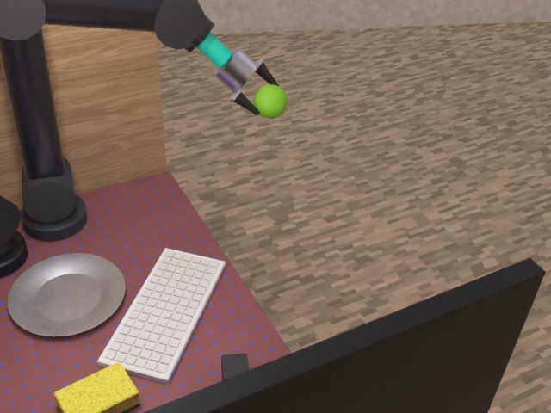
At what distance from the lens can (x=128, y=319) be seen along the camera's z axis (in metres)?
1.244

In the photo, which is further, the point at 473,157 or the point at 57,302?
the point at 473,157

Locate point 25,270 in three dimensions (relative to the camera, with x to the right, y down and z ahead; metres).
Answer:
(-0.493, 0.126, 1.352)

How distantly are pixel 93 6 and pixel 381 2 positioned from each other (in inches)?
135.49

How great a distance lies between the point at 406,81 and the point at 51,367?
3.143 metres

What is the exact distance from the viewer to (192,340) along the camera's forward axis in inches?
48.63

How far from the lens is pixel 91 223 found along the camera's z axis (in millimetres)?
1469

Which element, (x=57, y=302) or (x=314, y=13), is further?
(x=314, y=13)

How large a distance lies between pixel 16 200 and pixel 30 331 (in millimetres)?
422

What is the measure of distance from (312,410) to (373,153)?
112.65 inches

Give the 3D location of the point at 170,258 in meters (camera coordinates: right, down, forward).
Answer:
(-0.209, 0.104, 1.371)

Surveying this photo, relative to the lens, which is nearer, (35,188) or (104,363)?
(104,363)

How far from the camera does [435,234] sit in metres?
2.909

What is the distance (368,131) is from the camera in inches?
138.15

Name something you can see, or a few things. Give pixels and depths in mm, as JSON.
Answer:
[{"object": "sponge", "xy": [100, 393], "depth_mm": 1097}]

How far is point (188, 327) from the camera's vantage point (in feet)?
4.068

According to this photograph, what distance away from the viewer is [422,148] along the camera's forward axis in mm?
3408

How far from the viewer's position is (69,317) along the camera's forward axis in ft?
4.128
